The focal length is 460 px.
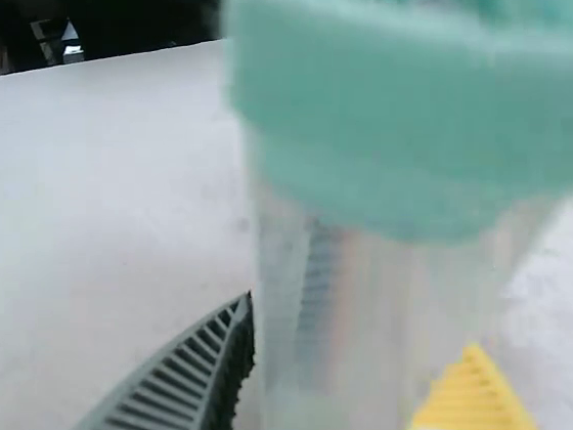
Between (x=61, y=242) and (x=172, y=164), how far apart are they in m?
0.09

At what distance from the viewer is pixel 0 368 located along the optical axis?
0.23 m

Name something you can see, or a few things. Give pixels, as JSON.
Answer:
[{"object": "clear pouch wall", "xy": [406, 124]}]

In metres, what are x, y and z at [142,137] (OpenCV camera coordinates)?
(-0.111, -0.059, 0.356)

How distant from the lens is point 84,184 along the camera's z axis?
322 millimetres

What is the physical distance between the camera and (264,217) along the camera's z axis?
27.6 centimetres

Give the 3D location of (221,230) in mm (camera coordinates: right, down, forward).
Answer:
(-41, 10, 293)

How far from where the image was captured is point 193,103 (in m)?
0.38

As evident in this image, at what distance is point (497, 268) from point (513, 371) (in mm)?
52

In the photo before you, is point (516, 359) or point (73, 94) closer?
point (516, 359)

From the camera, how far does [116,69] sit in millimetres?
420

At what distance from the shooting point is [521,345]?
23.9 centimetres

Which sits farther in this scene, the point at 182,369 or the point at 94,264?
the point at 94,264

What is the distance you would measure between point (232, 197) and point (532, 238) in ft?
0.62

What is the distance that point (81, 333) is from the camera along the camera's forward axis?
24.7 cm

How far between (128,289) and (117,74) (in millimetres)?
233

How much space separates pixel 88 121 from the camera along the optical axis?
37.0cm
